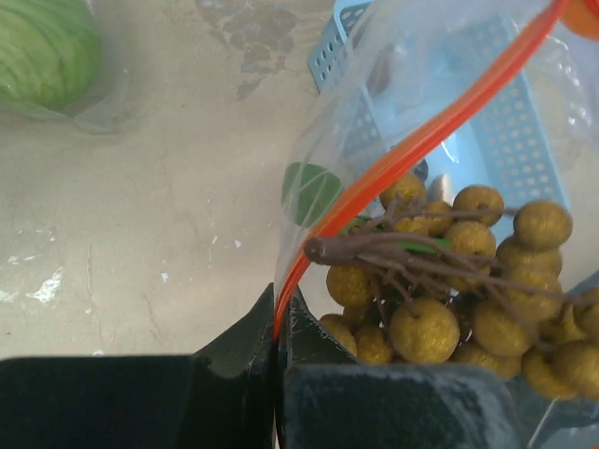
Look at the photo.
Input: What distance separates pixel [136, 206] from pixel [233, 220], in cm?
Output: approximately 8.5cm
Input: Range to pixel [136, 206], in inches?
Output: approximately 12.6in
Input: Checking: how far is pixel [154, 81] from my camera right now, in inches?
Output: approximately 13.0in
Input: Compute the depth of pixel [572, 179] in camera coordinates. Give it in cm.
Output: approximately 54.8cm
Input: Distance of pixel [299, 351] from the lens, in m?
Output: approximately 0.080m
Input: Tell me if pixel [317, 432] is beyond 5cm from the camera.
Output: no
